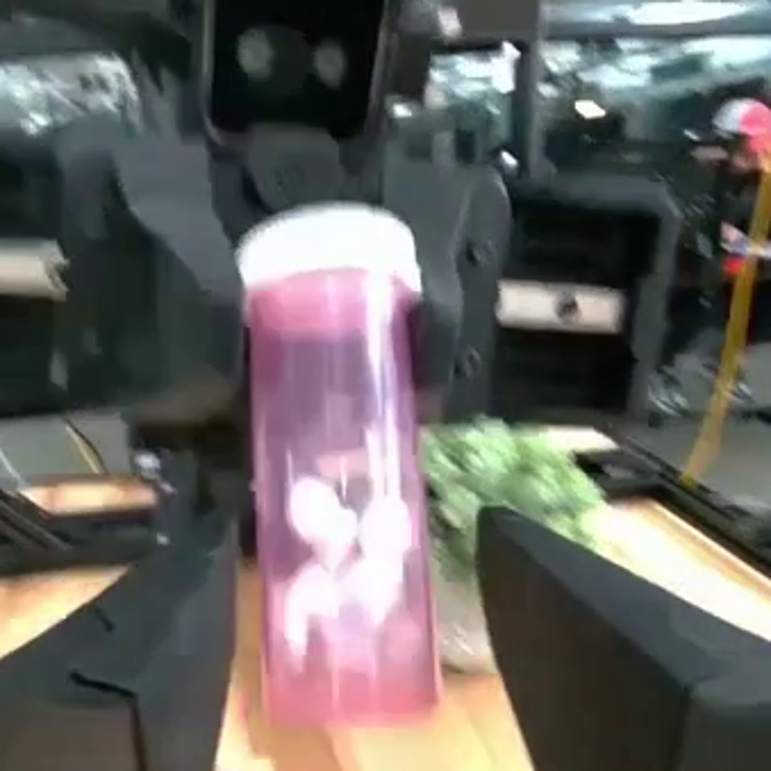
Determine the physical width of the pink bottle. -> About 0.025 m, judging by the image.
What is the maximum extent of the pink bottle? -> My estimate is 0.079 m.
